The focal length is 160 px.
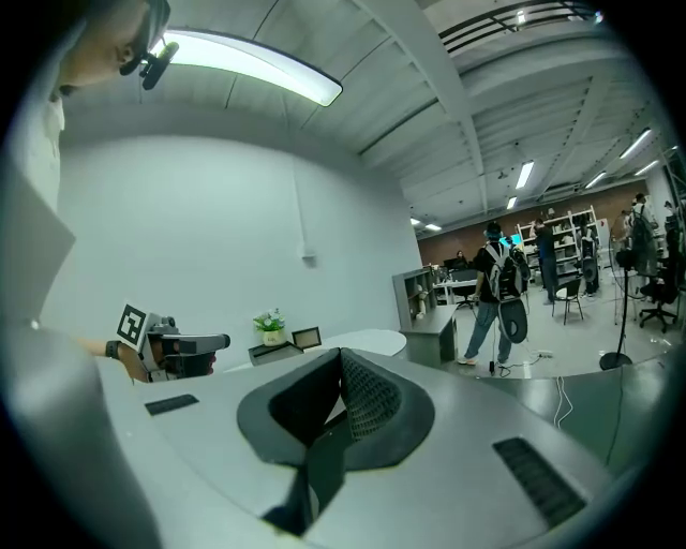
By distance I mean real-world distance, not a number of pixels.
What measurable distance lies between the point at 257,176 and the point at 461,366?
9.469ft

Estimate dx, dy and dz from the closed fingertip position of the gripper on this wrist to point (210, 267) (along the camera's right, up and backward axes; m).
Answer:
(-0.676, 0.068, -0.590)

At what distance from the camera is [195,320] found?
0.61m

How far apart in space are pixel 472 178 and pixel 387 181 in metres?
1.98

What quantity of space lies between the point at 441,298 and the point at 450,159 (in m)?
3.38

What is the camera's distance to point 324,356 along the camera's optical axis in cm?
9.8

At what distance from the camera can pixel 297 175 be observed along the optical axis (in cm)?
114.7

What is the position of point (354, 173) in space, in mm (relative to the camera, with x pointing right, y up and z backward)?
(119, 1085, -1648)

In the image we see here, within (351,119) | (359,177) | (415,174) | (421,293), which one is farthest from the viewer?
(415,174)

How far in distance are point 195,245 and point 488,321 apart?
2632 millimetres

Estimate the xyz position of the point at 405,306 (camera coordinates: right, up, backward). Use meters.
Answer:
(0.673, -0.387, -1.670)

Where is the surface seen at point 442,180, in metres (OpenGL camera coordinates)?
(1.855, 1.691, -2.549)

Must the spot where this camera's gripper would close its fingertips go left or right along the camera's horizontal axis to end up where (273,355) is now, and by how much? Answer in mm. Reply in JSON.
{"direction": "left", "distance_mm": 316}

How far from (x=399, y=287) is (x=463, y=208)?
4105 mm

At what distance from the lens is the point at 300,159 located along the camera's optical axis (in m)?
1.19

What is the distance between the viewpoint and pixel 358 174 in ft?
5.58

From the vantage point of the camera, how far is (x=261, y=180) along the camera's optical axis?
943mm

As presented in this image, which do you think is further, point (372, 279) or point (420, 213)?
point (420, 213)

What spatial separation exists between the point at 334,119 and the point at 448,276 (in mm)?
4183

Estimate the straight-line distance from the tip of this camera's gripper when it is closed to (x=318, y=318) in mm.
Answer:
1025

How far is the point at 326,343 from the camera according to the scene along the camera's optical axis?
89.9 centimetres

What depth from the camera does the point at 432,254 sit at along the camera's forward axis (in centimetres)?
446.8

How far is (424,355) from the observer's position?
4.867ft

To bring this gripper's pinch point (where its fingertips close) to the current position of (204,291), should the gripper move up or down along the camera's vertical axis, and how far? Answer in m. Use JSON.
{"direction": "down", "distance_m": 0.050}

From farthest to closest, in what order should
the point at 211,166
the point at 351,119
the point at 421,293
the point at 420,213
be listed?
the point at 420,213 → the point at 421,293 → the point at 351,119 → the point at 211,166

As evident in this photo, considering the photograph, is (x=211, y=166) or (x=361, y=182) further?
(x=361, y=182)

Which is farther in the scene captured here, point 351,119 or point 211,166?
point 351,119
